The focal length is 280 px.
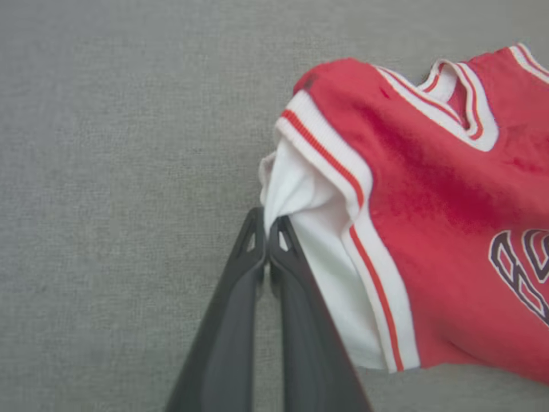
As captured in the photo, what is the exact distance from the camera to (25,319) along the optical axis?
0.16 m

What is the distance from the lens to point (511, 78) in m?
0.24

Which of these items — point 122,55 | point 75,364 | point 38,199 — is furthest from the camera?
point 122,55

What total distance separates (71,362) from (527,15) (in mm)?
528

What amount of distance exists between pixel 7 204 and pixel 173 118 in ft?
0.43

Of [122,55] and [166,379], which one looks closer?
[166,379]

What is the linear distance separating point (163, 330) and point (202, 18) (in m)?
0.26

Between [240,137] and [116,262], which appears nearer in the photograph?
[116,262]

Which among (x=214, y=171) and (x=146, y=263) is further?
(x=214, y=171)

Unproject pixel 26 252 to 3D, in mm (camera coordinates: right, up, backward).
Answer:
(-162, -31, -168)

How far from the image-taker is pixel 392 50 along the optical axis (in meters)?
0.25

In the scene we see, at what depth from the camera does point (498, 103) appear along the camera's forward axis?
0.23 meters

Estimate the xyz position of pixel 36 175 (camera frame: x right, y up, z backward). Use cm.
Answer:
(-17.1, 2.2, -18.4)

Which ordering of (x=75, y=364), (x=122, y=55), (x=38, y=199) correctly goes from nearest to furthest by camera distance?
1. (x=75, y=364)
2. (x=38, y=199)
3. (x=122, y=55)

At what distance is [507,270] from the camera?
0.18 meters

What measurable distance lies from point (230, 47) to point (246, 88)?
48 mm

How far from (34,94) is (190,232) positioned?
17.9 cm

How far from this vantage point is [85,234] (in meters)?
0.17

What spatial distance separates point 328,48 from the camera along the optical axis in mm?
243

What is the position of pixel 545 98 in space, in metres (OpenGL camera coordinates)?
(0.228, 0.090, -0.235)

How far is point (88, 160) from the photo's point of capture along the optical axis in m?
0.19

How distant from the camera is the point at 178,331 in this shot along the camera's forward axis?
0.545 ft

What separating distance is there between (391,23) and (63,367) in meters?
0.38
